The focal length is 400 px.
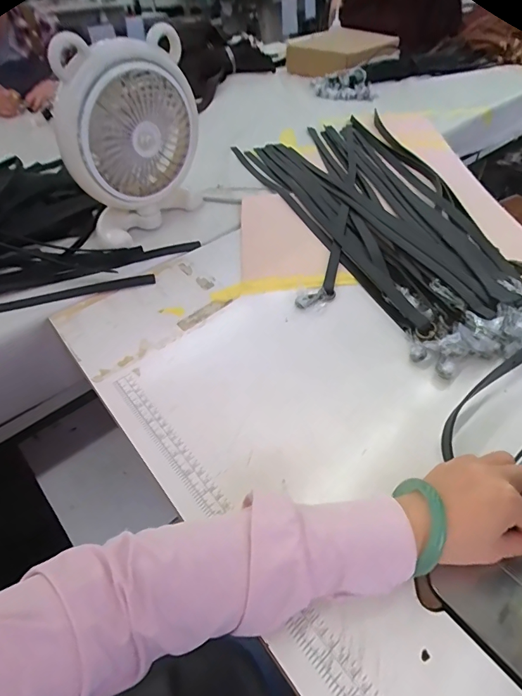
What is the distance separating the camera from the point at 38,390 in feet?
1.97

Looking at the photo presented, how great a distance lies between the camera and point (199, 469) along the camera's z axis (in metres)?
0.38

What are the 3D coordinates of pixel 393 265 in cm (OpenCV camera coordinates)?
(18.2, -11.3, 55.4)

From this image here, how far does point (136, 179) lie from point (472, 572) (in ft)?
2.15

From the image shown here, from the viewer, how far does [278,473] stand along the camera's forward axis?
0.37 meters

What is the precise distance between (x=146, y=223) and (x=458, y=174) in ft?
1.99

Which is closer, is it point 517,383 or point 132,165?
point 517,383

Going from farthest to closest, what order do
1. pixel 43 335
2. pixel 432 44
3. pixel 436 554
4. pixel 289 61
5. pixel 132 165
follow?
pixel 432 44 > pixel 289 61 > pixel 132 165 > pixel 43 335 > pixel 436 554

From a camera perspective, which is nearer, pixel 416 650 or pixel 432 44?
pixel 416 650

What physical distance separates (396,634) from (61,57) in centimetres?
71.2

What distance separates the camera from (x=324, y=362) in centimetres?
46.3

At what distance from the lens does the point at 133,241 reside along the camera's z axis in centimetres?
65.4

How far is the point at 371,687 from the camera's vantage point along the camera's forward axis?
0.872ft

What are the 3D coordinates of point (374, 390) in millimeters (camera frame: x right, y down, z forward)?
(122, 45, 434)

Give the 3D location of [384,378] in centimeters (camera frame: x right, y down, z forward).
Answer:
(13.6, 3.4, 44.4)

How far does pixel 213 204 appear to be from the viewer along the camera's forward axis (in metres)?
0.75

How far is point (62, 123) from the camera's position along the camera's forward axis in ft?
1.74

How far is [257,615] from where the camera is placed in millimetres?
276

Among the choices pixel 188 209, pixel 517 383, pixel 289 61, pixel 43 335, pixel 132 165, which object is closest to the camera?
pixel 517 383

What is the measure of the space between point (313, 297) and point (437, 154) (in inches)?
22.76

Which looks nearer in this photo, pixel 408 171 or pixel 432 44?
pixel 408 171

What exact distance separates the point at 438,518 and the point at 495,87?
157.3cm

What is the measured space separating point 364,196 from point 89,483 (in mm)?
681
